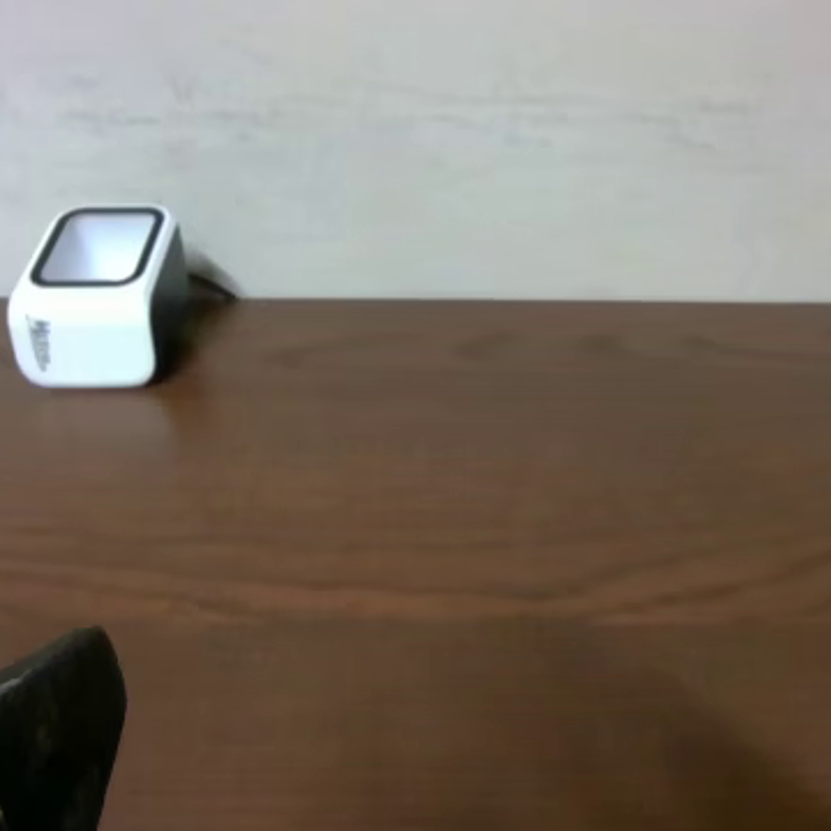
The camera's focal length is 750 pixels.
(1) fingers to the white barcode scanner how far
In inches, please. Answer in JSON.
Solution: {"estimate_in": 17.0}
